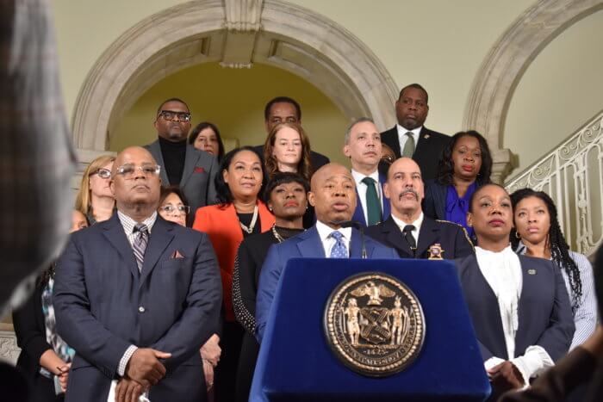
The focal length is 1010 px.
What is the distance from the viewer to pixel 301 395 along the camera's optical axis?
266 centimetres

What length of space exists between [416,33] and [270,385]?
779 cm

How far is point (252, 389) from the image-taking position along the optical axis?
299 centimetres

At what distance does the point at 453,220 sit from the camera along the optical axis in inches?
220

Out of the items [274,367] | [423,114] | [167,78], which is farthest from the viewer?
[167,78]

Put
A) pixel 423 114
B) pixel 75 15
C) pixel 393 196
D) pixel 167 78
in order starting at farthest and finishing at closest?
pixel 167 78, pixel 75 15, pixel 423 114, pixel 393 196

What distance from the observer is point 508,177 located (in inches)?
389

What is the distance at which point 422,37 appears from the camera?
32.8 ft

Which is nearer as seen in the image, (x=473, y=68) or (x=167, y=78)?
(x=473, y=68)

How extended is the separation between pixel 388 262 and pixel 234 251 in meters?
2.29

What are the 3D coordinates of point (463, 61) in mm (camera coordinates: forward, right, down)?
(9922, 1597, -1373)

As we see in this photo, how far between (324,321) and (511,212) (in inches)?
92.4

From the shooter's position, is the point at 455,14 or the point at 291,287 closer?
the point at 291,287

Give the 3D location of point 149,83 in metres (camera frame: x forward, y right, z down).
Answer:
(10.23, -1.54, -1.20)

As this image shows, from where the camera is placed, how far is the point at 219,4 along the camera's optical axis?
990 cm

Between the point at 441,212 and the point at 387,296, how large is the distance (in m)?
2.97

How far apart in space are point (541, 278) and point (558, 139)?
6.16 meters

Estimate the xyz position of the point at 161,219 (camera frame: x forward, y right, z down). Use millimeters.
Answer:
(4266, -592, 76)

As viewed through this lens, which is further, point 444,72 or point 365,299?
point 444,72

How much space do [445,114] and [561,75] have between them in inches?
54.6

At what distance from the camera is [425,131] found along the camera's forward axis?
6.95 m

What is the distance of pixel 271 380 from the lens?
2650mm

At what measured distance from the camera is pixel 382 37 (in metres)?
10.0
